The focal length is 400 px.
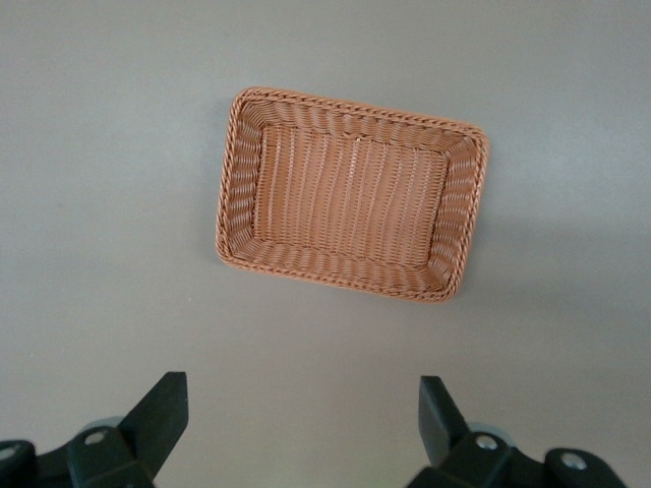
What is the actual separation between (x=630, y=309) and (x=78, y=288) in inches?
34.34

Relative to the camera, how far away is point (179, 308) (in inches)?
24.94

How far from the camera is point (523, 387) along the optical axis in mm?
632

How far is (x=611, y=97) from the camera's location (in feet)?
1.817

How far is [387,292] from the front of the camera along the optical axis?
0.551m

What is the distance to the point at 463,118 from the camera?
0.567 m

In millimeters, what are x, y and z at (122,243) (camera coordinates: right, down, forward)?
(-325, -8, 619)

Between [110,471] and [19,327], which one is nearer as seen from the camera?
[110,471]

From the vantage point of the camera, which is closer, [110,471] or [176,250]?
[110,471]

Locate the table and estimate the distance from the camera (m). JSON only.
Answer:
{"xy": [302, 412], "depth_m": 0.655}

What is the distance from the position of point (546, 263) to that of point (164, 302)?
1.974 feet

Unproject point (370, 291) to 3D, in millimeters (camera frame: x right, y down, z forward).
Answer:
(59, 60, 552)

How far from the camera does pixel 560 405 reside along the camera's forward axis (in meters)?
0.634

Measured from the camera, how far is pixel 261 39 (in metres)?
0.559

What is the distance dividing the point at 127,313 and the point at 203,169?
26.9 cm

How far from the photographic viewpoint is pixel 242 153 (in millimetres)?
548

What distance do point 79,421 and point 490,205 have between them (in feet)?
2.521
